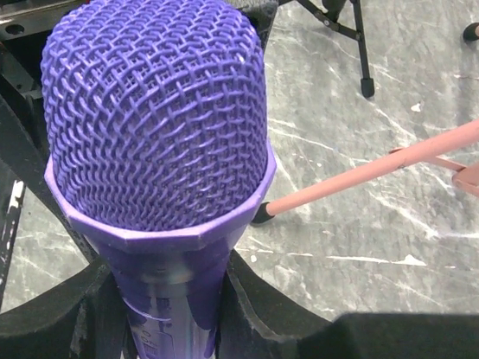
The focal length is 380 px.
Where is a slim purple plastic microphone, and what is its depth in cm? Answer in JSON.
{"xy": [161, 168], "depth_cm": 7.3}
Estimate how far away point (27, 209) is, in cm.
41.0
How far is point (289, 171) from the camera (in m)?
0.413
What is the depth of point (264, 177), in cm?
8.6
